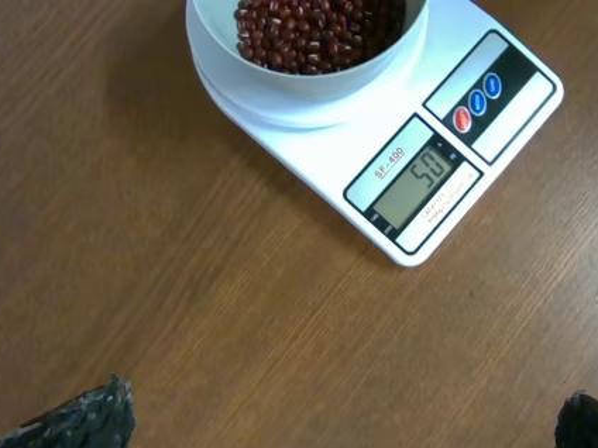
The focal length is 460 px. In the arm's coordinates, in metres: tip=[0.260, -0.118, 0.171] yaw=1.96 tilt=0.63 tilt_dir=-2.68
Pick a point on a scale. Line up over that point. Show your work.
Scale: pixel (399, 148)
Spot straight below the gripper: (366, 362)
Offset right in the image ≈ 0.020 m
Offset up in the image ≈ 0.127 m
Image right, in the arm's axes = (cos(yaw), sin(yaw)) = (cos(1.96), sin(1.96)) = (-0.379, 0.925)
Image up, in the arm's axes = (-sin(yaw), cos(yaw)) = (-0.925, -0.379)
Move = offset right × image right + offset up × image up = 0.020 × (-0.379, 0.925) + 0.127 × (-0.925, -0.379) = (-0.125, -0.030) m
New position = tip + move = (0.260, -0.118) + (-0.125, -0.030) = (0.135, -0.148) m
Length of the move = √((-0.125)² + (-0.030)²) = 0.129 m
Lined up to begin with (within 0.02 m)? 0.129 ≥ 0.02, so no
